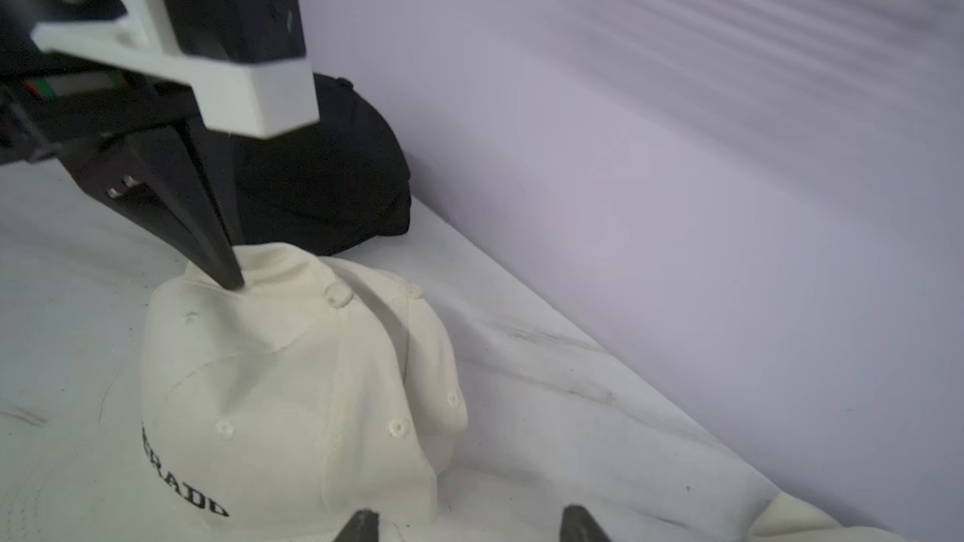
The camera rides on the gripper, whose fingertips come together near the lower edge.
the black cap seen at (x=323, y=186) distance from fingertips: 0.328 m.
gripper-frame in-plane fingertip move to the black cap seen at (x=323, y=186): Left: 0.137 m, then up: 0.039 m.
